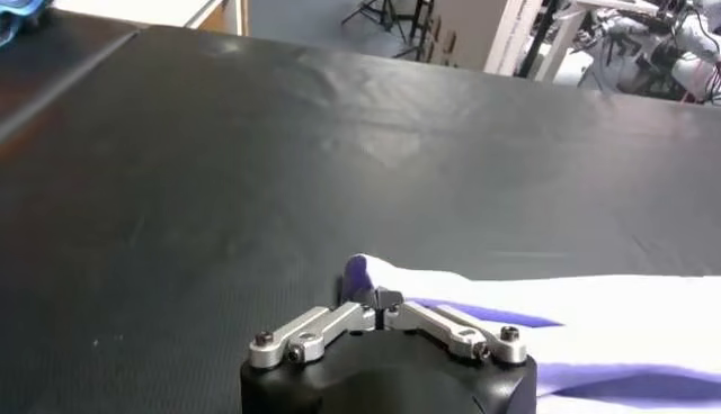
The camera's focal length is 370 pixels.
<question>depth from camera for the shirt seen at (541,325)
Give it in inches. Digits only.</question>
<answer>9.1</answer>
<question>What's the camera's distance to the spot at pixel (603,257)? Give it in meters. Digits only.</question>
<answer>0.307</answer>
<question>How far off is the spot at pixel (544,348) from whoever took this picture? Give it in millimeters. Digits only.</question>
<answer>224</answer>
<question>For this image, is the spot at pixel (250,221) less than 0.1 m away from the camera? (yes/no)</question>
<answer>No.</answer>
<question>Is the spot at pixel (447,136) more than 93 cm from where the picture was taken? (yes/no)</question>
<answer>No.</answer>
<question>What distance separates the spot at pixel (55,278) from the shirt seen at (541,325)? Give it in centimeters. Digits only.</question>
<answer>29.9</answer>
